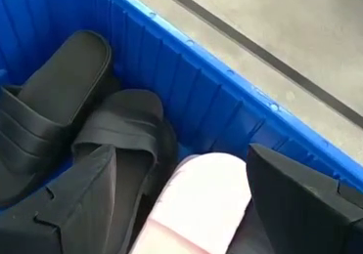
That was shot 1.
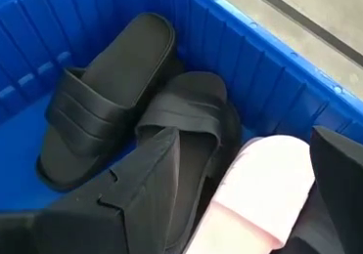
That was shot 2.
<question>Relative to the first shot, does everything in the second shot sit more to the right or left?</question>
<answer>right</answer>
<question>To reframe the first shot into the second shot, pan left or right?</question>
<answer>left</answer>
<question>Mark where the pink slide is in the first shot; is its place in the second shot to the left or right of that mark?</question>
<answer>right</answer>
